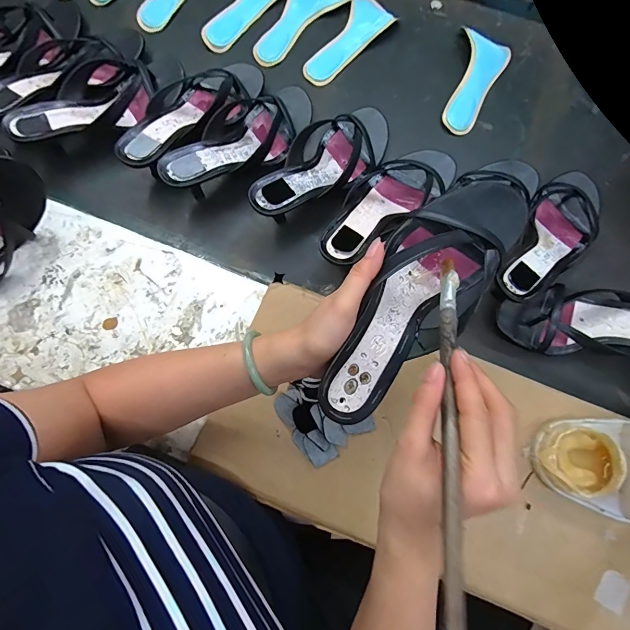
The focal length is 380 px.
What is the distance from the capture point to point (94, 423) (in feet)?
1.042

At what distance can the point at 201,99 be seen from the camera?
1.906 ft

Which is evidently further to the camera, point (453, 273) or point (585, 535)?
point (585, 535)

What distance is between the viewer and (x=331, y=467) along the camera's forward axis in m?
0.435

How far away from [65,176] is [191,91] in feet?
0.729

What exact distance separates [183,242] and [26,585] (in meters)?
0.415

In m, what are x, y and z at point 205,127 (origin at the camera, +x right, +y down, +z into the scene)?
(-0.147, -0.252, 0.507)

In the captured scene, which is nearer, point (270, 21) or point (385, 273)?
point (385, 273)

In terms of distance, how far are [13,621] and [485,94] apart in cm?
76.1

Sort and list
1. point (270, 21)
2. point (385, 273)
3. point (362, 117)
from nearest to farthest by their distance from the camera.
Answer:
point (385, 273), point (362, 117), point (270, 21)

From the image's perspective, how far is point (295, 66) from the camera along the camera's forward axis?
605 millimetres

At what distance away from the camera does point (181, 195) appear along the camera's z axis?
54.8 centimetres

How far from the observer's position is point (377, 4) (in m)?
0.631

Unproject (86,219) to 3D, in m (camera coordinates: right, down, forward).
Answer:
(-0.297, -0.124, 0.494)

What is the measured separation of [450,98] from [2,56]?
2.176 ft

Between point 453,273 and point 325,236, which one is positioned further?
point 325,236

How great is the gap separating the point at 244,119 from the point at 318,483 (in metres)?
0.510

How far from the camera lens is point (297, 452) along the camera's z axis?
436 millimetres

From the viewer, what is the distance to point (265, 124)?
56.6 centimetres

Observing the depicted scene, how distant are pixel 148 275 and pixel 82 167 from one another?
0.727 ft

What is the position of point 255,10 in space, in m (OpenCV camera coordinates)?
(-0.099, -0.508, 0.631)

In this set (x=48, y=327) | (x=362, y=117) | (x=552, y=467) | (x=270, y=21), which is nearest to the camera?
(x=552, y=467)

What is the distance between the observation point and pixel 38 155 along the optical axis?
53.8 cm
